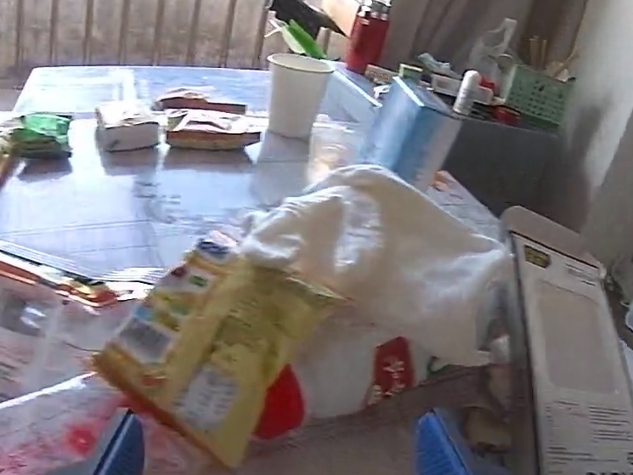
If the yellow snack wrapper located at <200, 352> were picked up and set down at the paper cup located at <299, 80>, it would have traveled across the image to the right.
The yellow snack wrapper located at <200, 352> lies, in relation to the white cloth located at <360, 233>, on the left side of it in the image.
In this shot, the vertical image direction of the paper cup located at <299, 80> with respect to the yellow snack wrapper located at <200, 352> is up.
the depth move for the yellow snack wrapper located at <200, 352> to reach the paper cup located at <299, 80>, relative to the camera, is farther
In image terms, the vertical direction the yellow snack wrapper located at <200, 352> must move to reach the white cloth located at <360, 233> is up.
